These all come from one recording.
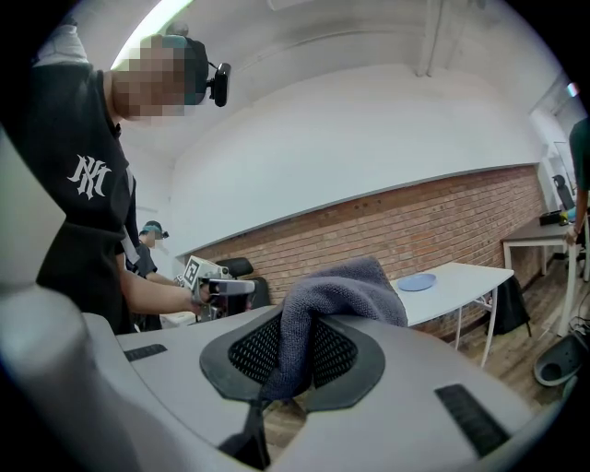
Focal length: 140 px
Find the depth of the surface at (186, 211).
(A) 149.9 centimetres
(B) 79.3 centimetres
(A) 149.9 centimetres
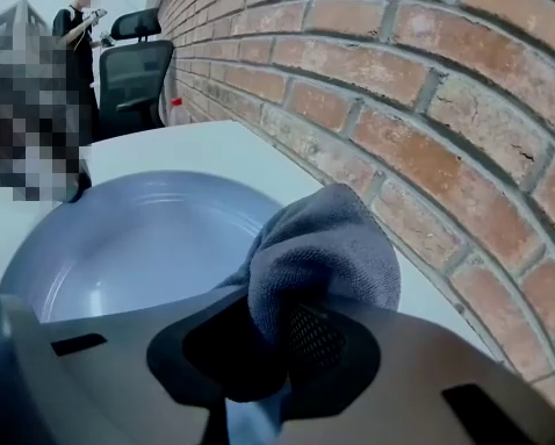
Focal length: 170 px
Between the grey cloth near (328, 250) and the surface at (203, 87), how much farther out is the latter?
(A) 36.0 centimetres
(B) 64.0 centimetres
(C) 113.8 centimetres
(A) 36.0 centimetres
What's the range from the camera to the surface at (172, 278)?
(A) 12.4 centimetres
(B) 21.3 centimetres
(A) 12.4 centimetres
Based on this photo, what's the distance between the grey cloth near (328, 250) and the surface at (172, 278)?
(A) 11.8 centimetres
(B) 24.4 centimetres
(A) 11.8 centimetres
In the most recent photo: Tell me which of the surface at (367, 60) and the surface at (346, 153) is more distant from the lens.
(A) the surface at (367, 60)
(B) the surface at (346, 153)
(B) the surface at (346, 153)
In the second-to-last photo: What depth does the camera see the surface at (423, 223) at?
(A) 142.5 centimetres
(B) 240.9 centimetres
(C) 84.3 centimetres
(C) 84.3 centimetres
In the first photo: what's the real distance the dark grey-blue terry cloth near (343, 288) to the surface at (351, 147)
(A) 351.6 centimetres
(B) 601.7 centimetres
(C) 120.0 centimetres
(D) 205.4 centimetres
(C) 120.0 centimetres
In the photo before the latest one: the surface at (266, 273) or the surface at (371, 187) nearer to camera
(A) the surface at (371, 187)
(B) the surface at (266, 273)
(A) the surface at (371, 187)
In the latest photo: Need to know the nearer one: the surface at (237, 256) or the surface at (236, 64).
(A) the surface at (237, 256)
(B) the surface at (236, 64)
(A) the surface at (237, 256)
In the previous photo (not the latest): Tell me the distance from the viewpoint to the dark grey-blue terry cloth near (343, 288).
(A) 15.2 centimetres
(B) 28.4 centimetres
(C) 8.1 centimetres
(C) 8.1 centimetres
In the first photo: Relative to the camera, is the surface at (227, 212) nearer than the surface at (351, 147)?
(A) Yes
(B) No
(B) No
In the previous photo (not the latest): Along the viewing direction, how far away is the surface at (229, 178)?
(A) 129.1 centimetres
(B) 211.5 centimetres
(A) 129.1 centimetres
